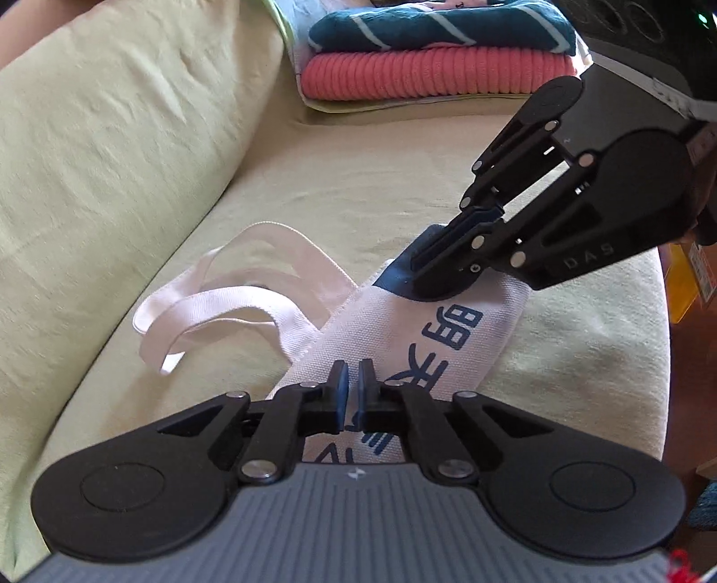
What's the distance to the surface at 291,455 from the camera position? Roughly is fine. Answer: ~6cm
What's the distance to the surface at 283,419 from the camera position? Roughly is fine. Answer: ~7cm
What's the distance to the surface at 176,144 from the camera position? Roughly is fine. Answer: ~41cm
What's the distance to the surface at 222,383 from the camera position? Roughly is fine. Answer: ~24cm
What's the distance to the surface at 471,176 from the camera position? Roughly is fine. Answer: ~32cm
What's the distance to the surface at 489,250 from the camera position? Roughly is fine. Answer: ~15cm
